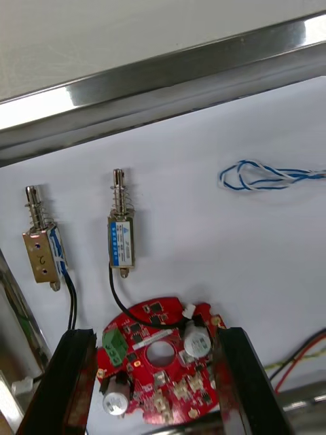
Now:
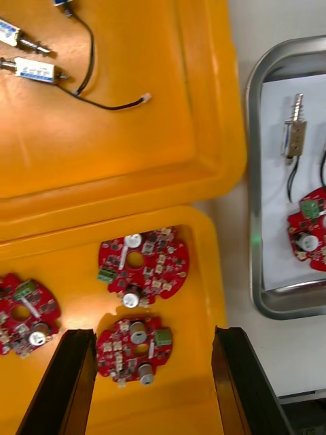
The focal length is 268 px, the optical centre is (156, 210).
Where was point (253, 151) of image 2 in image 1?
out of view
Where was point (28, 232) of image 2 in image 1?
out of view
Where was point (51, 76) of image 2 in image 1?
out of view
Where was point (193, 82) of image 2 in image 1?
out of view
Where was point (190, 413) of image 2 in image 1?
out of view
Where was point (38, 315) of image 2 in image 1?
out of view
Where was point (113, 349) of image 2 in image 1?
out of view
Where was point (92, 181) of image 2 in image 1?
out of view
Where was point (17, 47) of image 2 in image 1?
out of view
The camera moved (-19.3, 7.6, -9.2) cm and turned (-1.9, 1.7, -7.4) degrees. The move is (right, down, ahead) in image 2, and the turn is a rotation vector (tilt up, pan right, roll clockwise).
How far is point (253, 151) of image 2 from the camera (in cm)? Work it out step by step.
Same point in image 1: out of view, so can't triangulate
Depth by eye ≈ 22.3 cm
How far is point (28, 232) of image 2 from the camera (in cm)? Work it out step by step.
Same point in image 1: out of view, so can't triangulate
Depth by eye ≈ 19.3 cm
